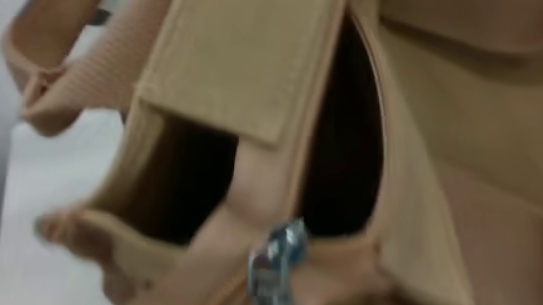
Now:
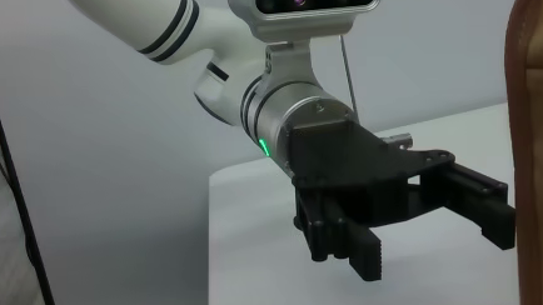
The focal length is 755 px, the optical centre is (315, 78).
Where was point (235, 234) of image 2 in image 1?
[32, 188]
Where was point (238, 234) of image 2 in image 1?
[34, 188]
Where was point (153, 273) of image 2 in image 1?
out of view
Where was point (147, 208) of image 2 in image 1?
out of view
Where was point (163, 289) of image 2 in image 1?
out of view
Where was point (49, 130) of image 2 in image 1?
out of view
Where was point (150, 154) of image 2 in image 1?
out of view
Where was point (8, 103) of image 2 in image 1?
out of view
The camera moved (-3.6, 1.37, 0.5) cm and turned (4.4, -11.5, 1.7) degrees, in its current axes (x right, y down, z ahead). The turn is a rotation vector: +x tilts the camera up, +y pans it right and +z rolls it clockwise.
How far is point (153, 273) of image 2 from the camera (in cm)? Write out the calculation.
Same point in image 1: out of view, so can't triangulate
Estimated depth ≈ 91.6 cm
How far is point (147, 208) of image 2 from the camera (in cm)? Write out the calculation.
Same point in image 1: out of view, so can't triangulate
Estimated depth ≈ 90.0 cm
